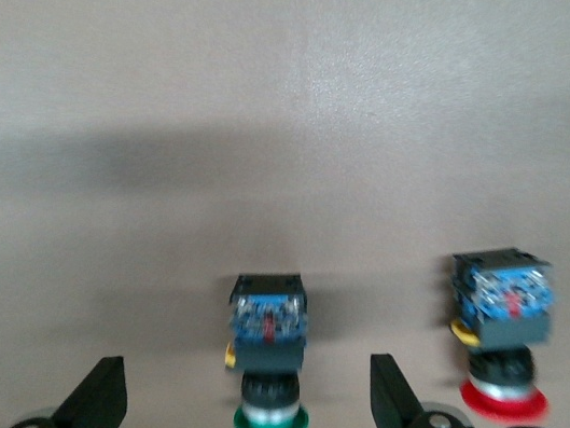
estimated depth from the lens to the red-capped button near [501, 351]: 19.7 cm
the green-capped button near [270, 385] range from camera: 19.8 cm
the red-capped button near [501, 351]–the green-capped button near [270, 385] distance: 10.9 cm
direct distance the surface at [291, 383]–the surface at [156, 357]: 7.6 cm
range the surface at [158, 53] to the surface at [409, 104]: 11.7 cm
